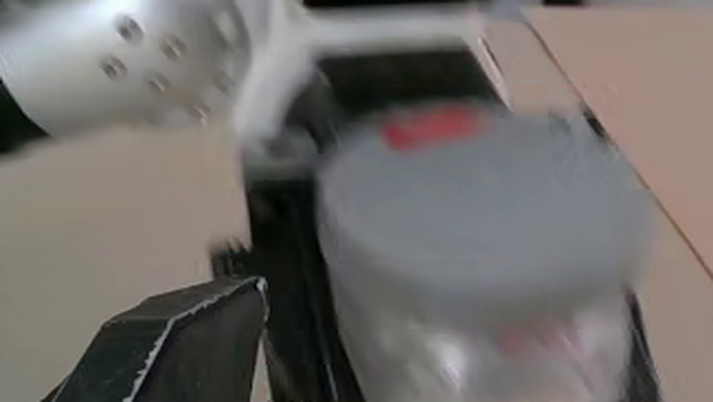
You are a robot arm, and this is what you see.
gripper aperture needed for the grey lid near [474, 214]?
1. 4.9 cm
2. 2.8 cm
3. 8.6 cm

1

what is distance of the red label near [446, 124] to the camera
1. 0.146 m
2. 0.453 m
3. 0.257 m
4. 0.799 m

1

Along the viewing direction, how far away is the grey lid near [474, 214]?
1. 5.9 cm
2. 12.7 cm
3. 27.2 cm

2

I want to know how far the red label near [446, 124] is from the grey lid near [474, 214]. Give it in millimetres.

25 mm

